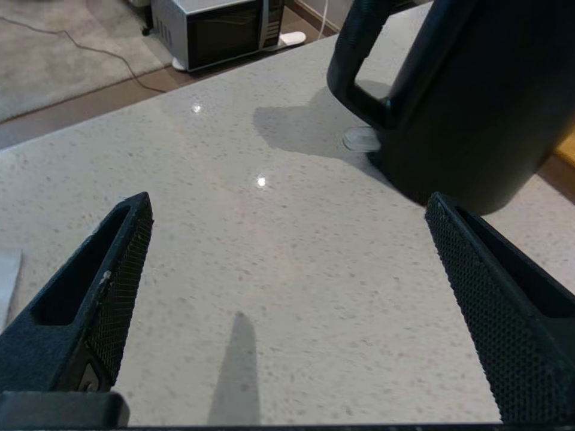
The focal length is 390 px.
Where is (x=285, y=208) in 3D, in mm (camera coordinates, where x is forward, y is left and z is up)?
(300, 3, 5)

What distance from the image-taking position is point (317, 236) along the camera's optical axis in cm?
28.9

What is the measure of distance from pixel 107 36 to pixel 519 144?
176.2cm

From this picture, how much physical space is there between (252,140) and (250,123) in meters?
0.023

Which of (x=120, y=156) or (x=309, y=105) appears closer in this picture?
(x=120, y=156)

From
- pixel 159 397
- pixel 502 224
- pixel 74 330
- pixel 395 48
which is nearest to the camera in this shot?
pixel 74 330

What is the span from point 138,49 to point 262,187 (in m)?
1.546

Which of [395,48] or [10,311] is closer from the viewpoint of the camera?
[10,311]

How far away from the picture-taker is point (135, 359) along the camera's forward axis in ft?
0.707

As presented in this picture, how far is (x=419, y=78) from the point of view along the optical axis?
0.269 meters

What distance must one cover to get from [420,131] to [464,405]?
18.1cm

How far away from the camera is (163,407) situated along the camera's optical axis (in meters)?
0.203

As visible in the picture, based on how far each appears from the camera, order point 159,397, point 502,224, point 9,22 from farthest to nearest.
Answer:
point 9,22
point 502,224
point 159,397

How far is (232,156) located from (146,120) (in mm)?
86

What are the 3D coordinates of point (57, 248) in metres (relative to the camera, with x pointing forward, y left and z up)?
(0.247, 0.156, -0.022)

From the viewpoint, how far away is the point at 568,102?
0.811ft

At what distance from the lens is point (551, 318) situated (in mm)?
83

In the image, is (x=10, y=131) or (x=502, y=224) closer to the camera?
(x=502, y=224)

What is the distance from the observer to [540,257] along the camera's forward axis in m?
0.314

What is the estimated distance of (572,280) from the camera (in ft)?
0.999

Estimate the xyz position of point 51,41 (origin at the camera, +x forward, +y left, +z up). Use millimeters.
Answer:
(1523, 981, 725)

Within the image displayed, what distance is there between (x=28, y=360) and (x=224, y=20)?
1570 mm

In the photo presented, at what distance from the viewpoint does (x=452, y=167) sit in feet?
0.956
